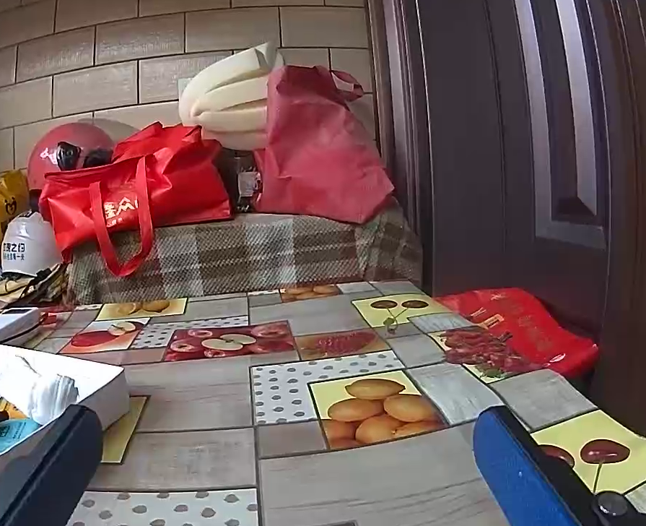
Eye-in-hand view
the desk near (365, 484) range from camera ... 0.269 m
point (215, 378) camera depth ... 0.443 m
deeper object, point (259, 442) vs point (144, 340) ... Point (144, 340)
